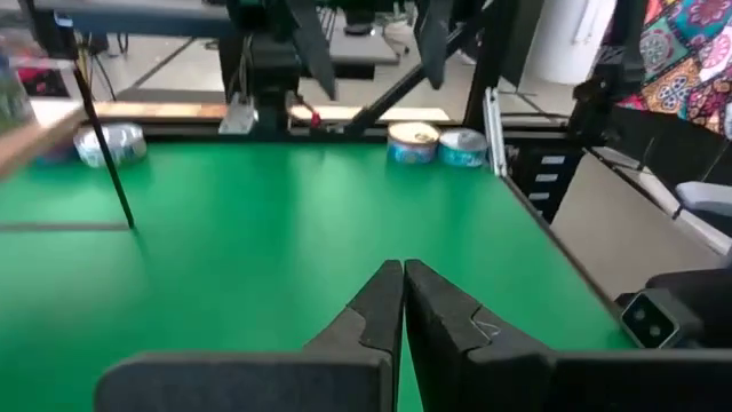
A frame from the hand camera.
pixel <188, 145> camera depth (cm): 59.2
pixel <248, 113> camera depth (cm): 63.7
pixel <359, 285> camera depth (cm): 38.2
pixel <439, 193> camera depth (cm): 53.3
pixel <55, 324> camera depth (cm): 31.7
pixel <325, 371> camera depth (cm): 3.5
